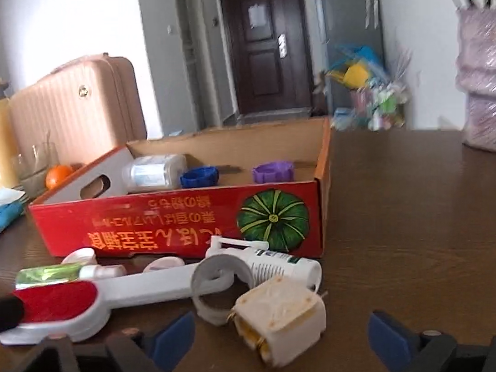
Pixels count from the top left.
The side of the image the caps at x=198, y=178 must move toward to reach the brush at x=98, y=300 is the left.
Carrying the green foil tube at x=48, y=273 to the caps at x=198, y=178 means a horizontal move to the right in the frame.
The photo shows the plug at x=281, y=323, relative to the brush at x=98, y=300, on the right.
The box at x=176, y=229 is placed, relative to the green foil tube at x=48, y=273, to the right in this shot.
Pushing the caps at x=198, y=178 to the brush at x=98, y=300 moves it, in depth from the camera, closer
